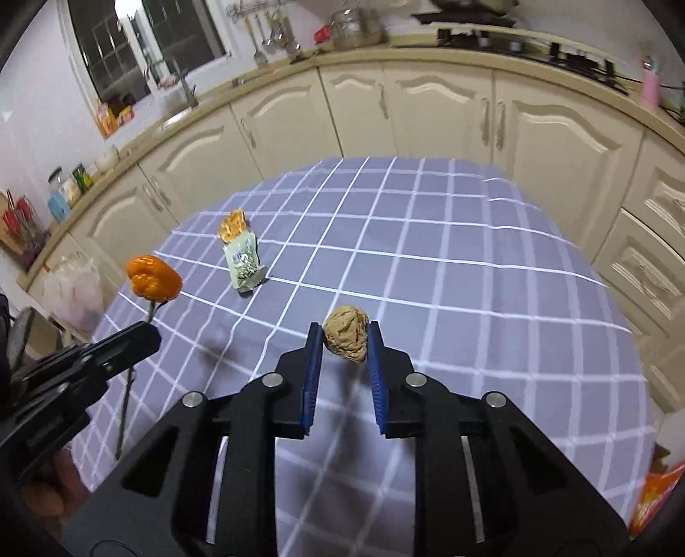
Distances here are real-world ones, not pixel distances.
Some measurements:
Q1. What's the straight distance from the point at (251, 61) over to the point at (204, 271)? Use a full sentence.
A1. The 3D distance between the point at (251, 61) and the point at (204, 271) comes to 161.0 centimeters.

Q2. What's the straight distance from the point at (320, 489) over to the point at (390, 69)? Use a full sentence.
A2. The 3D distance between the point at (320, 489) and the point at (390, 69) comes to 97.5 centimeters.

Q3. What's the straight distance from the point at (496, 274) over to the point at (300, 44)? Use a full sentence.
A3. The 3D distance between the point at (496, 274) and the point at (300, 44) comes to 181.3 centimeters.

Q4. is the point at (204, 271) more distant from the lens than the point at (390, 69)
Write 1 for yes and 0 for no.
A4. 0

